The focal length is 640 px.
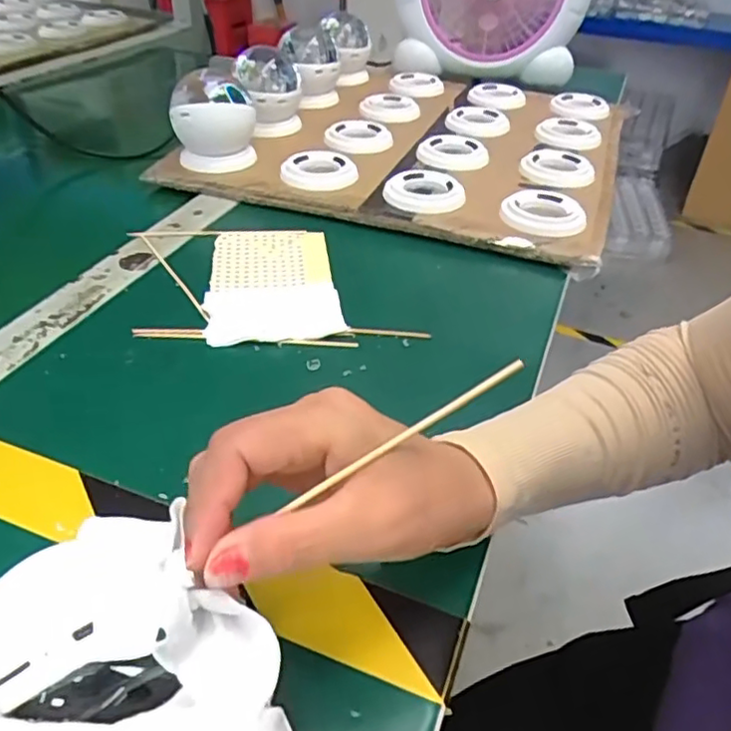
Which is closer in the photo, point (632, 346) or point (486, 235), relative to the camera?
point (632, 346)

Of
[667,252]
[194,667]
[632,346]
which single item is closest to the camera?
[194,667]

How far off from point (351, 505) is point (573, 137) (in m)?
0.644

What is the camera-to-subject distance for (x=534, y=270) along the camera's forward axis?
0.516 m

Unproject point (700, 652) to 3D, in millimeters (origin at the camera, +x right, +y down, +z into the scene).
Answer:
(191, 164, 365)

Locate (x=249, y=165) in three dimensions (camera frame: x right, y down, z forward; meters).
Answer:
(-0.118, -0.203, 0.652)

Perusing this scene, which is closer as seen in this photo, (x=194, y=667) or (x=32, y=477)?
(x=194, y=667)

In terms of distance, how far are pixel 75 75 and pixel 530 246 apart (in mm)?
994

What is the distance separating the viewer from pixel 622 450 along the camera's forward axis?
1.043 feet

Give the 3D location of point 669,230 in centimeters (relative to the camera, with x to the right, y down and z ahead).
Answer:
(117.2, -52.0, 246.8)

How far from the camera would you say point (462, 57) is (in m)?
0.985

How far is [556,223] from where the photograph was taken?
545 mm

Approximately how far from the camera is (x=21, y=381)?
0.388 m

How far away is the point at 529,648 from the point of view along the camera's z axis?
0.619 metres

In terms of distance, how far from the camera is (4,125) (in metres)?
0.877

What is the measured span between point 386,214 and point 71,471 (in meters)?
0.342

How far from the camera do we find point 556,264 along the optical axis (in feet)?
1.714

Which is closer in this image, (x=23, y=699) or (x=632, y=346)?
(x=23, y=699)

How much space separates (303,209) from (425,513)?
41.8 cm

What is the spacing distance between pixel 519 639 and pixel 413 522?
1.550 feet

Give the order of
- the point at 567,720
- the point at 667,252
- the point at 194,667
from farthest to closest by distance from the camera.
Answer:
the point at 667,252 > the point at 567,720 > the point at 194,667

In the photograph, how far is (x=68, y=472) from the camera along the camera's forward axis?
33.3cm

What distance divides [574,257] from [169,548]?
413mm
